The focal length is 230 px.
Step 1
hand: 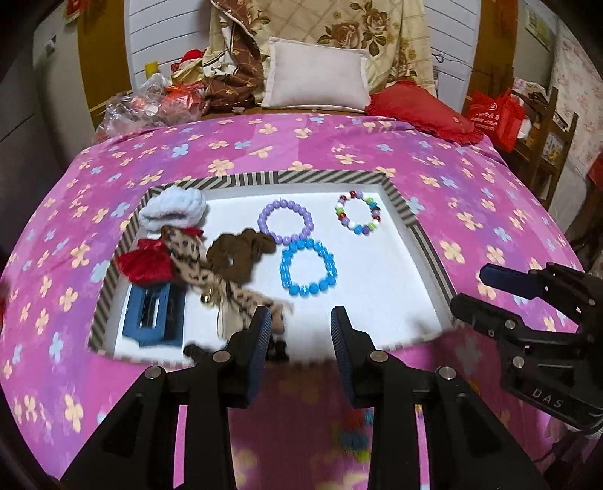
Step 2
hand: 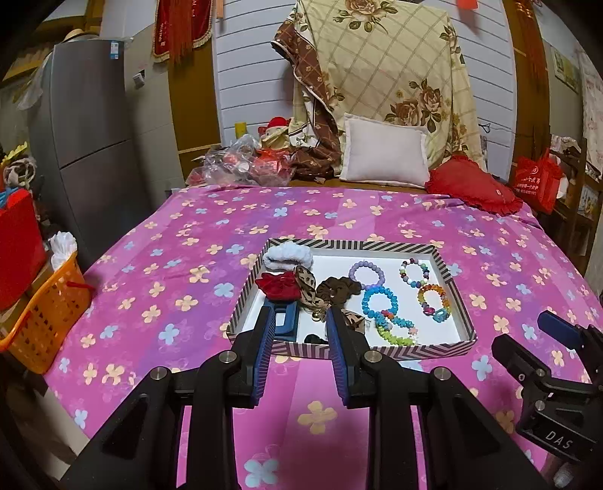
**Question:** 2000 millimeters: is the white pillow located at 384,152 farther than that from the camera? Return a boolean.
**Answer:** False

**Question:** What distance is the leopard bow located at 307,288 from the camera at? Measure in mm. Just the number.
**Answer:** 329

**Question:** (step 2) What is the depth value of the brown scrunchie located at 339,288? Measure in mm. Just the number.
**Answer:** 333

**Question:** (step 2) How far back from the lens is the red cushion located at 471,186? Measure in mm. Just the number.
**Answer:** 678

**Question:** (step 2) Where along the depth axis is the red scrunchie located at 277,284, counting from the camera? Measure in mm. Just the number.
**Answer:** 333

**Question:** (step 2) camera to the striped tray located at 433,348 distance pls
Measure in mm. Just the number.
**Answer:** 234

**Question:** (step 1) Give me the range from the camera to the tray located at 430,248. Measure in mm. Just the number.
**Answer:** 213

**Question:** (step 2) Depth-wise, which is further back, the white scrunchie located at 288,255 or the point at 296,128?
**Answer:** point at 296,128

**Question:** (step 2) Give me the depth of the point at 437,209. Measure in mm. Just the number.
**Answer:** 608

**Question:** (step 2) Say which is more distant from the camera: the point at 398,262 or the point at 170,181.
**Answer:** point at 170,181

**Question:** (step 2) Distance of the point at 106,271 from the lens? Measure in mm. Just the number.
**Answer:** 449

